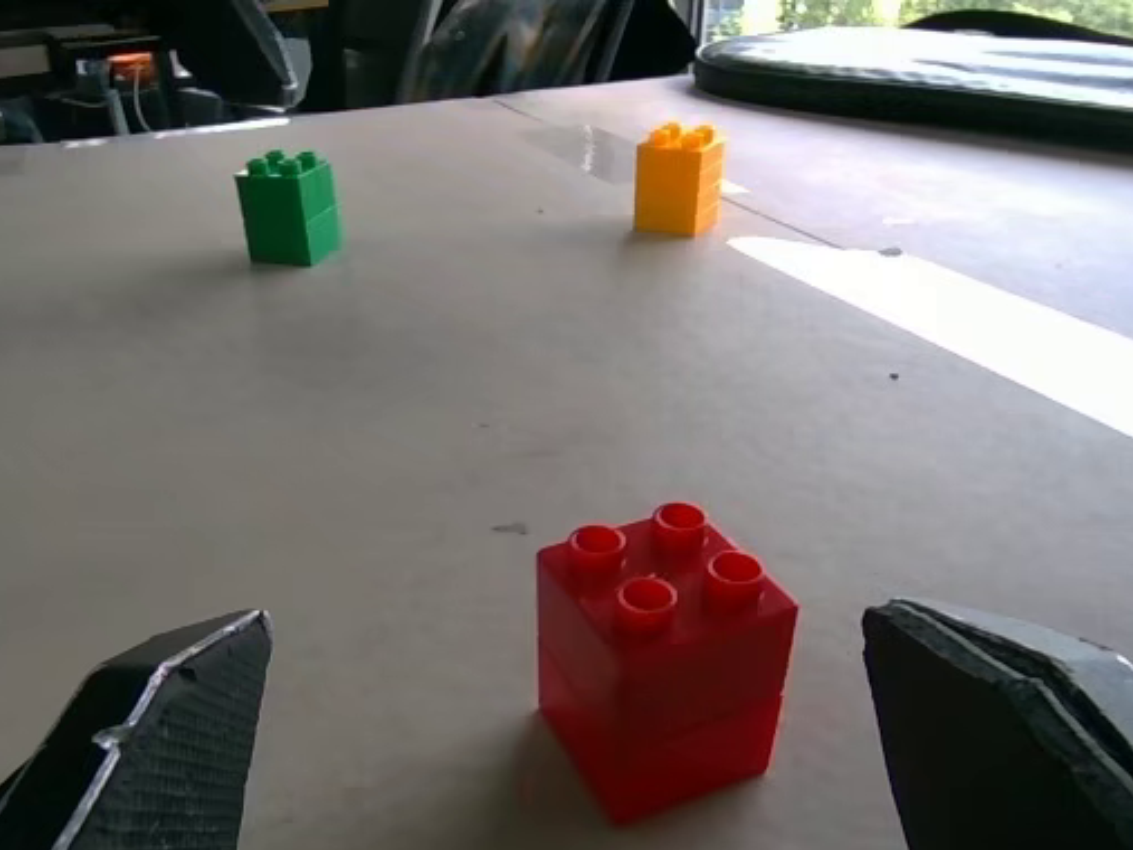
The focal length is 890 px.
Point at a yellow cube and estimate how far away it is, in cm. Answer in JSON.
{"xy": [680, 182], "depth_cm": 37.5}
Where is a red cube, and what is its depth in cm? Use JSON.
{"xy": [664, 658], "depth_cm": 12.6}
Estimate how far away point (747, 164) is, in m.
0.484
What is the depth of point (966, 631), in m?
0.085
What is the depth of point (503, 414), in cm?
25.8
